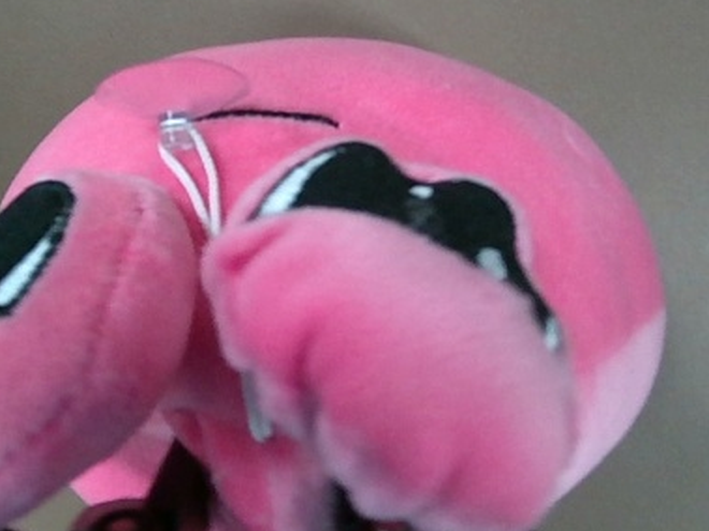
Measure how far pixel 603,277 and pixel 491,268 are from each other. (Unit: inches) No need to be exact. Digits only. 4
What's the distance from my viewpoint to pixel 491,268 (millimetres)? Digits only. 119
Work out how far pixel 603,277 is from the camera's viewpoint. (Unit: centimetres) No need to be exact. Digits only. 20
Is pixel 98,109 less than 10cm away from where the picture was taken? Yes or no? no
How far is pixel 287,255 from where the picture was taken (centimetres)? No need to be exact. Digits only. 12
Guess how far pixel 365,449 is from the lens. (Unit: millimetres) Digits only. 109
